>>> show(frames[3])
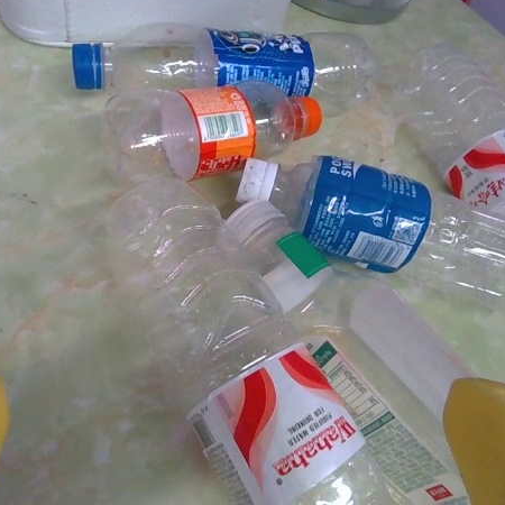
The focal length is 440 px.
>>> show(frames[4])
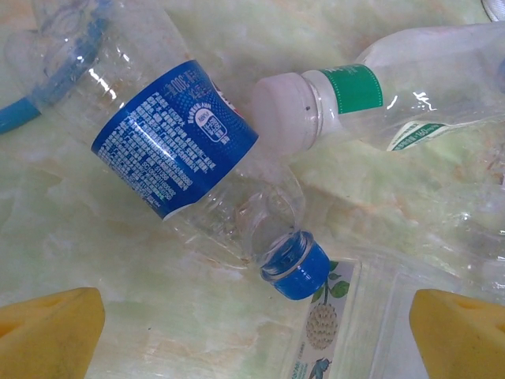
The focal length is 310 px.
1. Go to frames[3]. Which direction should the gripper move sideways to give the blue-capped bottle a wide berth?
left
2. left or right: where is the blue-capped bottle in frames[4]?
left
